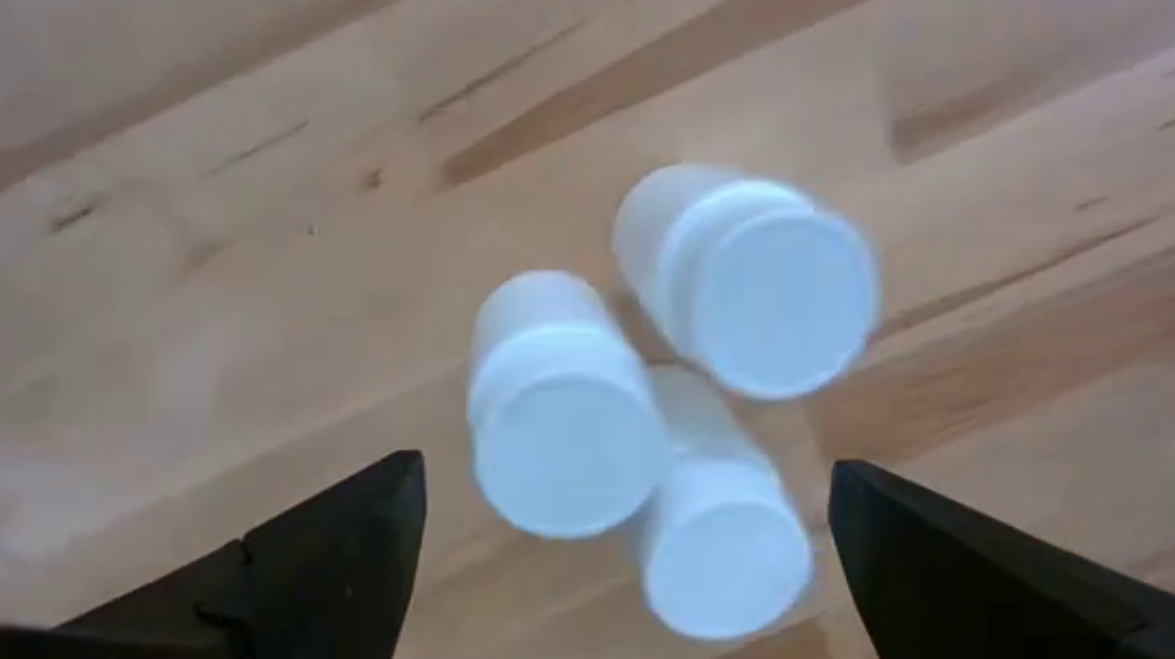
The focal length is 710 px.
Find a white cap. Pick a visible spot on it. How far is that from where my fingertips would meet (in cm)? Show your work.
Where the fingertips would meet: at (640, 494), depth ≈ 11.0 cm
White cap: at (566, 429), depth ≈ 13.0 cm
Forward = object depth - fingertip depth = 13.0 - 11.0 = 2.0 cm
Right of the fingertips ≈ -1.2 cm
Down from the fingertips ≈ -0.8 cm
Straight-line distance = √(forward² + right² + down²) = √(2.0² + (-1.2)² + (-0.8)²) = 2.5 cm
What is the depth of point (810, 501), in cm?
22.9
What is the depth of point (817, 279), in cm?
12.5
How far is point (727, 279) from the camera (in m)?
0.123
